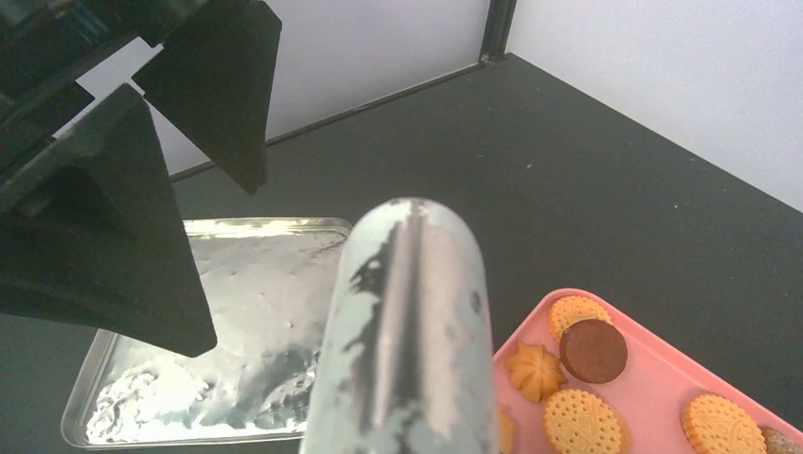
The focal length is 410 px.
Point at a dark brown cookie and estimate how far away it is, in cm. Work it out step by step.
Position in the image: (592, 340)
Edges: (561, 343), (626, 359)
Apparent size = sqrt((626 - 561)**2 + (359 - 343)**2) = 67 px
Physical size ~ 4.6 cm
Depth = focal length * physical size / apparent size = 410 * 4.6 / 67 = 28.1 cm
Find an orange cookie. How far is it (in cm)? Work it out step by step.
Position in the image: (723, 432)
Edges: (682, 424), (756, 424)
Apparent size = 756 - 682 = 74 px
Physical size ~ 4.6 cm
Depth = focal length * physical size / apparent size = 410 * 4.6 / 74 = 25.5 cm
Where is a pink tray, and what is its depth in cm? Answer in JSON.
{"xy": [662, 378], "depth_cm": 29.5}
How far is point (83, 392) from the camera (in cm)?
27.0
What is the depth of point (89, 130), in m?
0.071
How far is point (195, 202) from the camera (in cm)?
39.7
